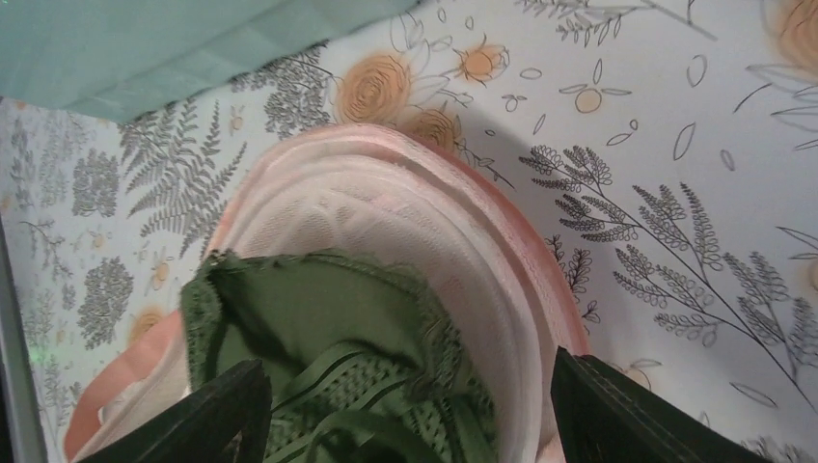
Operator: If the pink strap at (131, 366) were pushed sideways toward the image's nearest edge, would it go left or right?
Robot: Left
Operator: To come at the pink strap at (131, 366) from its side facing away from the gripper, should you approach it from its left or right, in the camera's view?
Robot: Left
